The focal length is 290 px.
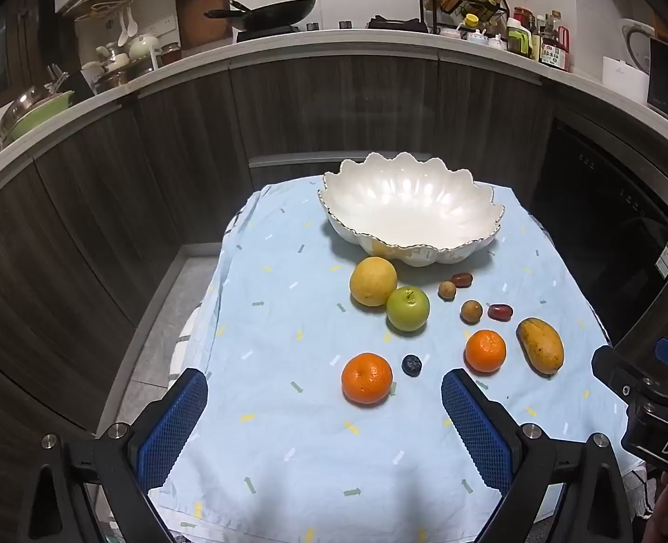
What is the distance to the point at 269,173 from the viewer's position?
87.9 centimetres

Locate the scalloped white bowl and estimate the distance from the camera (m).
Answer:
(409, 206), 0.488 m

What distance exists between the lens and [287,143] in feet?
2.658

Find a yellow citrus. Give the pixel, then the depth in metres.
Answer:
(373,280), 0.308 metres

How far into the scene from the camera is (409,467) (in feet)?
0.657

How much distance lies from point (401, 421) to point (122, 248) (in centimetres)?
90.9

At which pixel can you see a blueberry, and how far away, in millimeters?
[412,364], 265 millimeters

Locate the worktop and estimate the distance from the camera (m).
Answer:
(281, 485), 0.193 m

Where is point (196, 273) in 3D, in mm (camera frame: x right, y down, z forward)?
(-571, 2, 1105)

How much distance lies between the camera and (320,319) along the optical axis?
326 millimetres

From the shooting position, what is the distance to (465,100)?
669 mm

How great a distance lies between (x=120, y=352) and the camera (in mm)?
701

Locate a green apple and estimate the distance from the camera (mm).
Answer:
(408,308), 287 mm

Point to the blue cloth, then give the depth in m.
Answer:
[258, 327], 0.318 m

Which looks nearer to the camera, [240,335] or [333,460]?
[333,460]

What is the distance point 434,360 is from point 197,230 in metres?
1.039

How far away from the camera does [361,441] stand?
8.75 inches

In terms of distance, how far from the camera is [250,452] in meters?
0.215

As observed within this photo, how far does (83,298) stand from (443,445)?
0.857 m

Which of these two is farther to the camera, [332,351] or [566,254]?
[566,254]

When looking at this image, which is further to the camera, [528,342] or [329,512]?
[528,342]

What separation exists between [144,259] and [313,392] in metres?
0.889

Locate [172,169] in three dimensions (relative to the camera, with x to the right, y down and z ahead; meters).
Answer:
(-0.560, -0.369, 0.852)
